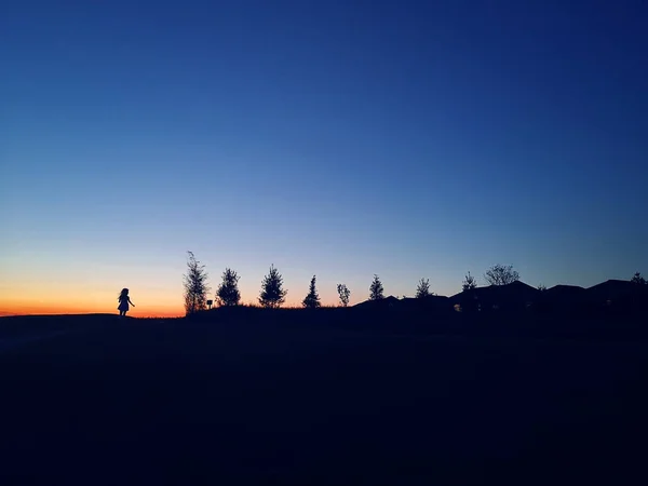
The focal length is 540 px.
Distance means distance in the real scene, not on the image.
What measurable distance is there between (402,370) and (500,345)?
584 centimetres

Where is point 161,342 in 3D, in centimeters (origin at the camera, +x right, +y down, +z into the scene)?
(-724, 445, 2386)

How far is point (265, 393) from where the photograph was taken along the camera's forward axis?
16234mm

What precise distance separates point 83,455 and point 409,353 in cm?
1160

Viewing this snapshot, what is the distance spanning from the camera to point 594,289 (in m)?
64.4

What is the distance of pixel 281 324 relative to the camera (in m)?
34.1

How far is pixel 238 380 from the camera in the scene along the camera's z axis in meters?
17.5

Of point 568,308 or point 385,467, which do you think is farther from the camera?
point 568,308

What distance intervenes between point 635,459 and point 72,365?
1803cm

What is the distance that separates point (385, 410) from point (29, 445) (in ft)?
30.4

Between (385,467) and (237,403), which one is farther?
(237,403)

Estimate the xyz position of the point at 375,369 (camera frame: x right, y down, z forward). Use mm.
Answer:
(1743, 4313, 18203)

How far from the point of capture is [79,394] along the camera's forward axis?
55.0 ft

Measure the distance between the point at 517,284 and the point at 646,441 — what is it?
2537 inches

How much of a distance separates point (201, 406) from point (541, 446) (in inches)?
358

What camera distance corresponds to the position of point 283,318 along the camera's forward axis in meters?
37.8

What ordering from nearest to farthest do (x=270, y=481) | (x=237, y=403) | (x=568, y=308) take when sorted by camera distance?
(x=270, y=481) < (x=237, y=403) < (x=568, y=308)

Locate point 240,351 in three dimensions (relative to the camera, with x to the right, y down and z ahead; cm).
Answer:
(-337, 437, 2156)

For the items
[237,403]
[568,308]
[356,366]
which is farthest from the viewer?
[568,308]

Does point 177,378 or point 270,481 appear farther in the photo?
point 177,378

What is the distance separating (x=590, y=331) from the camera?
27922mm

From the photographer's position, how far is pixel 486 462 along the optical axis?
1202cm

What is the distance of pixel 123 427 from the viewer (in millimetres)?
14516
